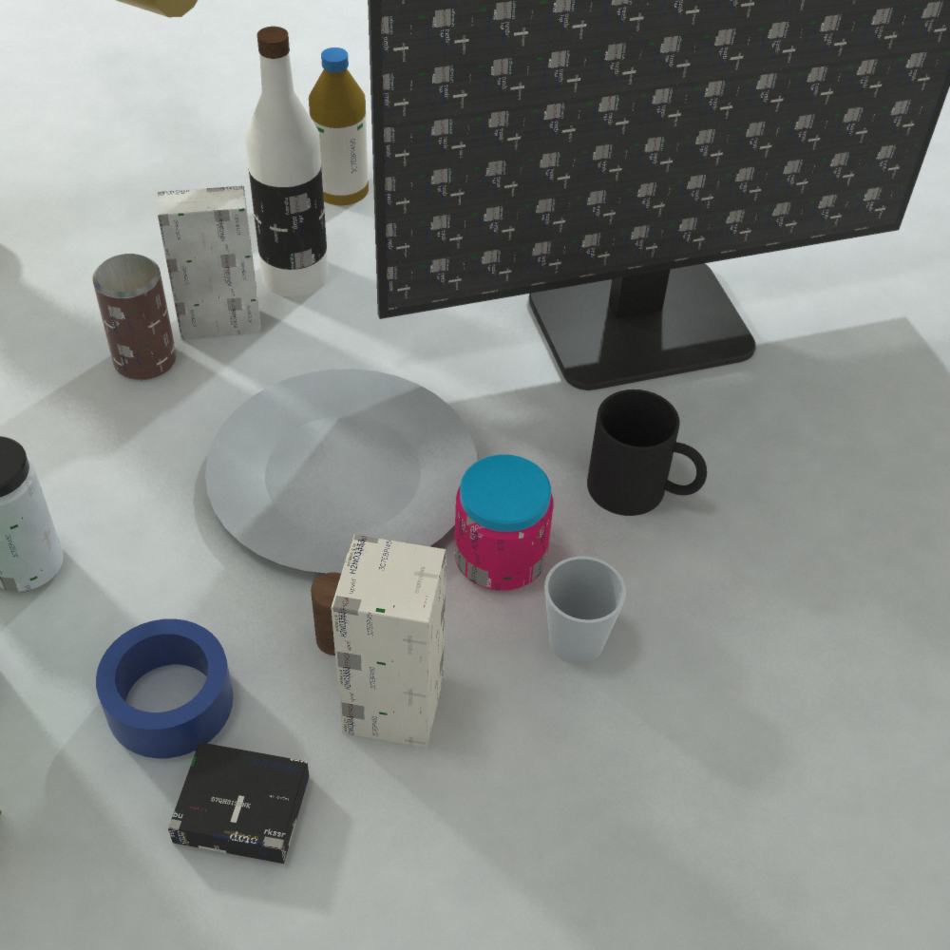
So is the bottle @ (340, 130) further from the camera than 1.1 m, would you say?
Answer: yes
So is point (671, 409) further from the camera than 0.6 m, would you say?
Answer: yes
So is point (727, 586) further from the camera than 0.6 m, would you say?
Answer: yes
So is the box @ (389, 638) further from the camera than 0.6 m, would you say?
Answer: yes
